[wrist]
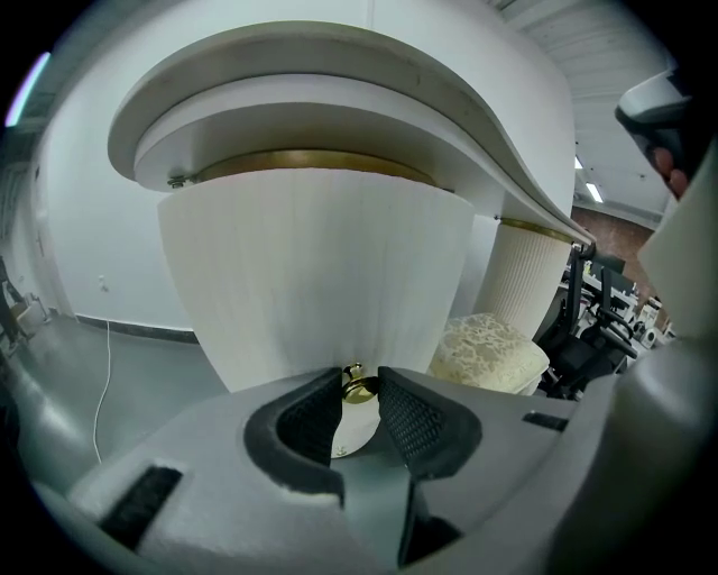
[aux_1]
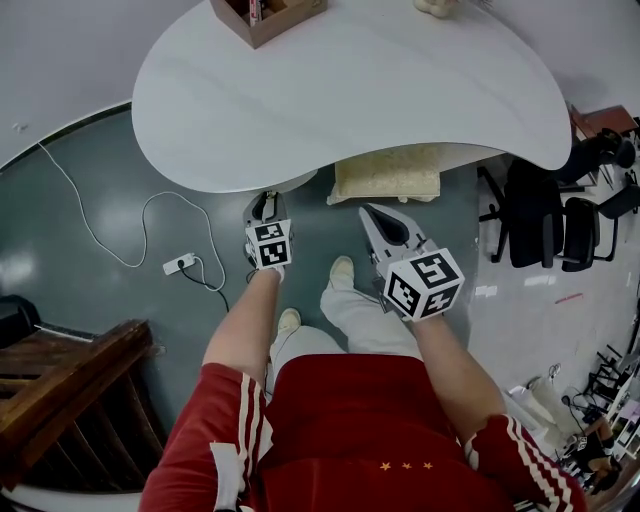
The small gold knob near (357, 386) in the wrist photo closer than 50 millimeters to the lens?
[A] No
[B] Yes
[A] No
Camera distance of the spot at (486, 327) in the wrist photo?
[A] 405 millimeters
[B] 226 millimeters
[A] 405 millimeters
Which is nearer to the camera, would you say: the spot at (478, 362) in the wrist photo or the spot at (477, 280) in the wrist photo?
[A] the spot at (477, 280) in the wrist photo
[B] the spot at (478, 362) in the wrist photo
[B] the spot at (478, 362) in the wrist photo
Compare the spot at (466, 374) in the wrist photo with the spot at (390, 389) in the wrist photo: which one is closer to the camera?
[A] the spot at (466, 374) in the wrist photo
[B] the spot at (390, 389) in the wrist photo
[B] the spot at (390, 389) in the wrist photo
